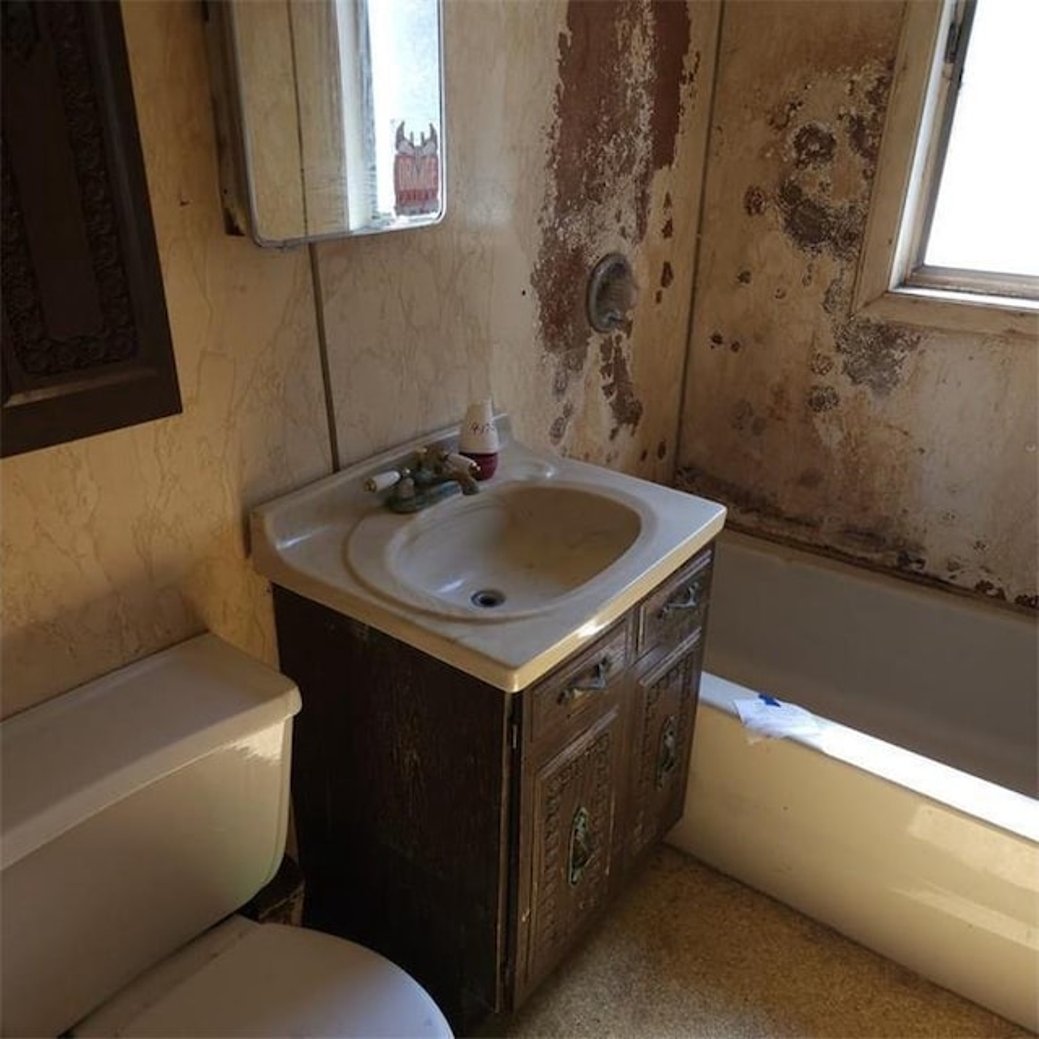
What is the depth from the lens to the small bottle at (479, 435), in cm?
150.4
